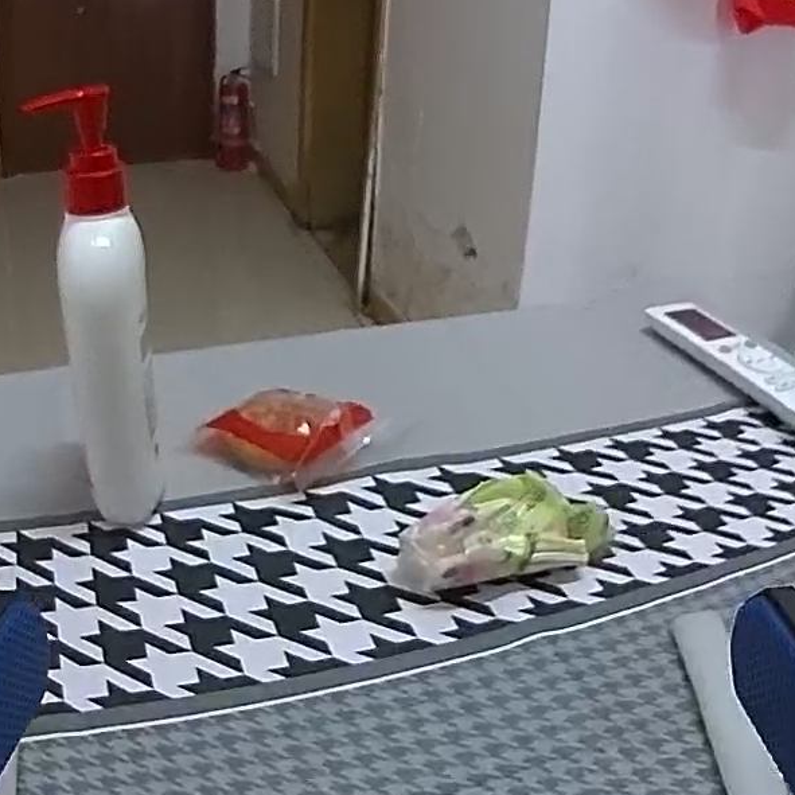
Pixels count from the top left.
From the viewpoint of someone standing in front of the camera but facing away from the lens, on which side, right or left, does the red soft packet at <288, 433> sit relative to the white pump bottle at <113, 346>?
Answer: right
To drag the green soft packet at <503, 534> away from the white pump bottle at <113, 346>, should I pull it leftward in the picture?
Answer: no
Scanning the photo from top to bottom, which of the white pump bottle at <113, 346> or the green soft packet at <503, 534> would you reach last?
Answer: the green soft packet
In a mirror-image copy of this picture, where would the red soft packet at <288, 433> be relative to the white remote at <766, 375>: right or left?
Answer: right
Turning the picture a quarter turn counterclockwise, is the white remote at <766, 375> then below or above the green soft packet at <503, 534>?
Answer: above
